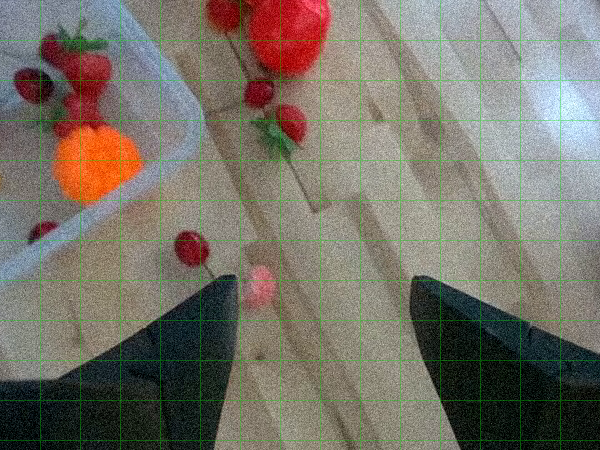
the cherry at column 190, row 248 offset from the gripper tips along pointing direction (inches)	5.8
